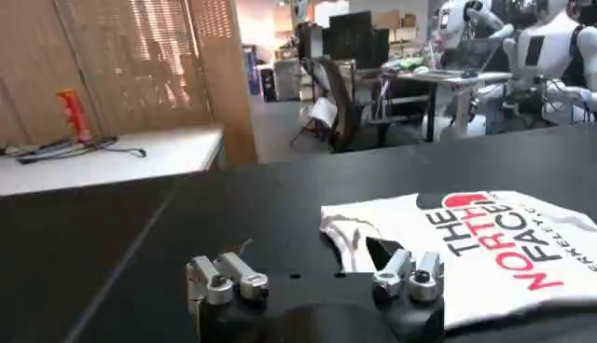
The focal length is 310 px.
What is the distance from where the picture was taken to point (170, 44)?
133.8 cm

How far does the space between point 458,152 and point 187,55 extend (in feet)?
3.889

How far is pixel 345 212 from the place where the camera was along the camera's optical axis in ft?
1.593

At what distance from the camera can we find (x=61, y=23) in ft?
4.046

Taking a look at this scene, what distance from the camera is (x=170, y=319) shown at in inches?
13.37

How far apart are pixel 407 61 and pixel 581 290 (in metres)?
2.319

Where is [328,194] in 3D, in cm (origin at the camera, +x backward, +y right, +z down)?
(-58.7, 5.7, 3.6)

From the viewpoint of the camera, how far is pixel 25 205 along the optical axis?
0.682 metres

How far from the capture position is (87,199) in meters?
0.674

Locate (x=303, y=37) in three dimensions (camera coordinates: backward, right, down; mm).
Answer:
(-3085, 46, -1382)

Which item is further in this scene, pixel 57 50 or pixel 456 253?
pixel 57 50

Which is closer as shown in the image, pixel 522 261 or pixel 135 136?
pixel 522 261

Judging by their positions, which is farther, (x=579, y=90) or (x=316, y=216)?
(x=579, y=90)

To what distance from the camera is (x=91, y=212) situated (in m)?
0.616

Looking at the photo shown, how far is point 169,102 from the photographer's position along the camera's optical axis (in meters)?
1.403

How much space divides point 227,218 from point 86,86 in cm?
121.6

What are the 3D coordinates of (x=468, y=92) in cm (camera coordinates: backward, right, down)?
(-179.4, 99.5, -48.4)

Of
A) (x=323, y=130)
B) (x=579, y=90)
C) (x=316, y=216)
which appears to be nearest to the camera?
(x=316, y=216)

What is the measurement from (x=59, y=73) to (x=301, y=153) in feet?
7.758

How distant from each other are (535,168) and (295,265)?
52.6 cm

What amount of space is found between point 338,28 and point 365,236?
2.213 m

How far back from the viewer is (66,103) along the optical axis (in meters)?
1.185

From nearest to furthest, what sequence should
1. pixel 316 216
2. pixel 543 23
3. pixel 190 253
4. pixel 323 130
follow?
pixel 190 253 → pixel 316 216 → pixel 543 23 → pixel 323 130
